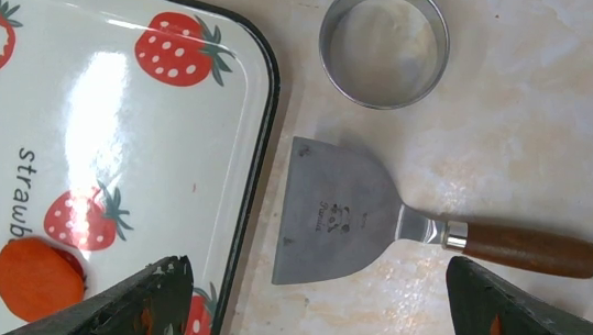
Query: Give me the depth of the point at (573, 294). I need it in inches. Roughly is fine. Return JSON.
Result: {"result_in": 11}
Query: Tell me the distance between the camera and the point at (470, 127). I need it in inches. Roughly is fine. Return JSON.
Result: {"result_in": 11}
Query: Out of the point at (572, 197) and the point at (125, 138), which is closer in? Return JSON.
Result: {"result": "point at (572, 197)"}
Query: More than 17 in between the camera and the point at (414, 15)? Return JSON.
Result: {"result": false}
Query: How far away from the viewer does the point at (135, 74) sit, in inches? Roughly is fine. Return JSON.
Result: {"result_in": 13}
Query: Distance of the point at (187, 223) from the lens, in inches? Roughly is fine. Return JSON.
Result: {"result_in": 13}
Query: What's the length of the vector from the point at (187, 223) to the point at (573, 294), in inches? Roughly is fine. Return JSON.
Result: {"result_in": 10}
